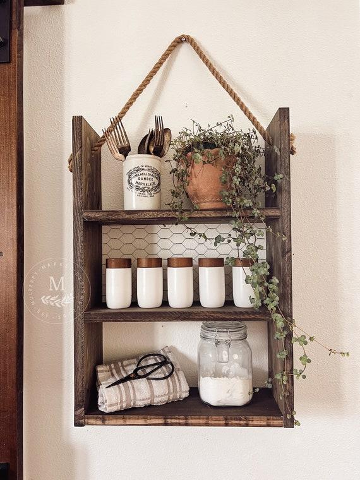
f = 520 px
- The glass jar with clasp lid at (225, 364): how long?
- I make the glass jar with clasp lid at (225, 364) about 0.165 metres.
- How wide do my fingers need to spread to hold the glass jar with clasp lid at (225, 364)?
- Around 0.106 metres, I'd say.
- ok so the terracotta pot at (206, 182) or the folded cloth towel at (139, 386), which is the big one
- Going with the folded cloth towel.
